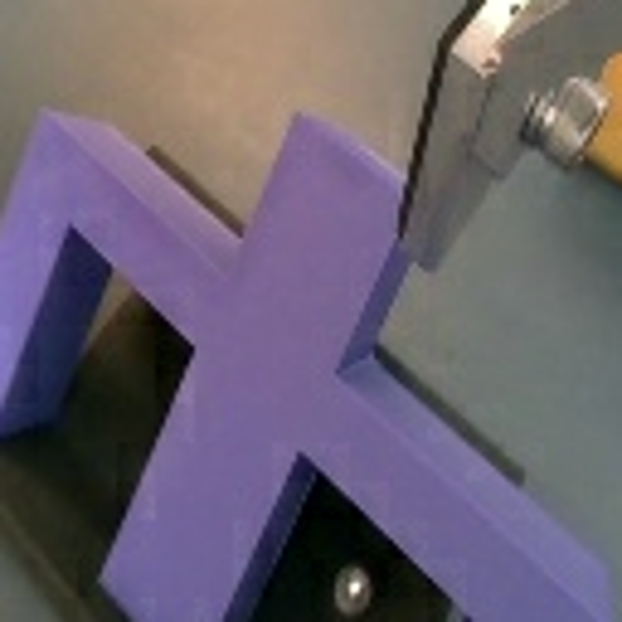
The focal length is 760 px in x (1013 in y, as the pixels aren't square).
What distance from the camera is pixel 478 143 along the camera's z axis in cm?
12.2

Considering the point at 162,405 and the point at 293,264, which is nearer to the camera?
the point at 293,264

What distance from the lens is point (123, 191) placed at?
0.182 m

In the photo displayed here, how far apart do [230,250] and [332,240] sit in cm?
3.3

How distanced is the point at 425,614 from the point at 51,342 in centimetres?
11.6

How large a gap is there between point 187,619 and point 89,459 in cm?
6.0

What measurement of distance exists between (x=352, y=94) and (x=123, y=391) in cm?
12.6

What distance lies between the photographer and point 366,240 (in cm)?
16.4

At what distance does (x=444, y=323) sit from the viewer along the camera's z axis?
0.260 meters

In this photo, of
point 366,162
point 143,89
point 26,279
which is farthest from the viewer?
point 143,89

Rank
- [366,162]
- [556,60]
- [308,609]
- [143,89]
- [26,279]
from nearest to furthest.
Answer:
1. [556,60]
2. [366,162]
3. [26,279]
4. [308,609]
5. [143,89]

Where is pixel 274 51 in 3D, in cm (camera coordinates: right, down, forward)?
(-1.5, -7.9, 30.0)

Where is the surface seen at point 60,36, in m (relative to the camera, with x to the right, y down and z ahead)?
(-0.102, -0.084, 0.296)

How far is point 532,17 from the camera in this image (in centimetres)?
10.8

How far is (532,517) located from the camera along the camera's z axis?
174mm

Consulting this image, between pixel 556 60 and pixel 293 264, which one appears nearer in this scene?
pixel 556 60

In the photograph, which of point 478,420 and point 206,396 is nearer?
point 206,396

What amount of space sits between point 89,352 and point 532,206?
0.159 m

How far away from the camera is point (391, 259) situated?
0.540 feet

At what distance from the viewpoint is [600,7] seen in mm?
101

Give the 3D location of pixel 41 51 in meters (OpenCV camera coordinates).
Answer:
(-0.109, -0.079, 0.292)

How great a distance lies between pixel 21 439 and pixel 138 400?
37mm

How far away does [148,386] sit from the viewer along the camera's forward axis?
0.235m
